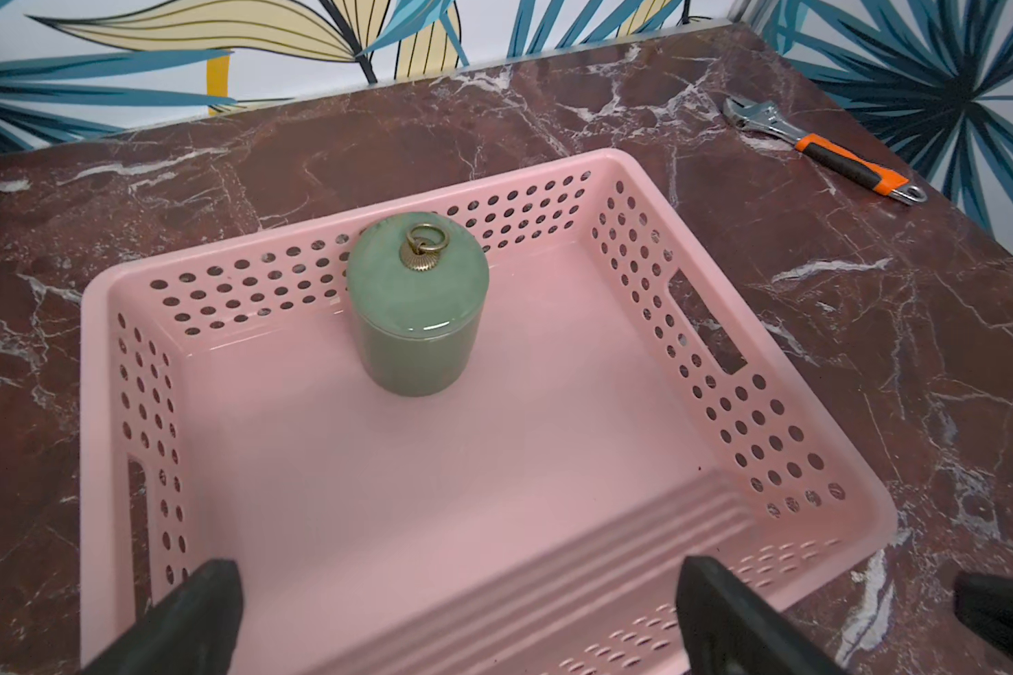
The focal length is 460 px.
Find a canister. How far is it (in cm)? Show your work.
Location: (416, 313)
Opposite edges: (350, 312), (486, 295)
Size in the image = √((486 - 350)² + (312 - 295)²) = 137 px
Real size ≈ 7.4 cm
Depth = focal length × real size / size in the image = 460 × 7.4 / 137 = 24.8 cm
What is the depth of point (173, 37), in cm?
39.8
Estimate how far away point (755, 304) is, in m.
0.38
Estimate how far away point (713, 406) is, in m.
0.30
